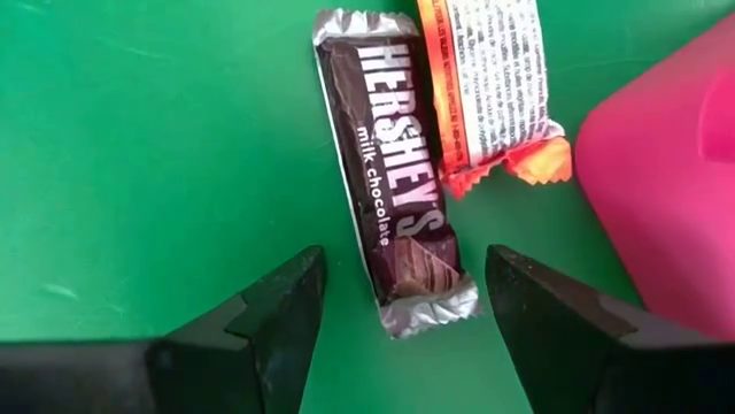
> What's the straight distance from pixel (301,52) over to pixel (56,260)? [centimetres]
approx. 8.3 centimetres
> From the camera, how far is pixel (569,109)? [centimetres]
approx. 11.5 centimetres
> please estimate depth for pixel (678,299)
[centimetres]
approx. 10.7 centimetres
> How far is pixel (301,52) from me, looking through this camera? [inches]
approx. 4.0 inches
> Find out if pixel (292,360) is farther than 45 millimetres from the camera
yes
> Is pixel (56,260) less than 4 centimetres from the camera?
no
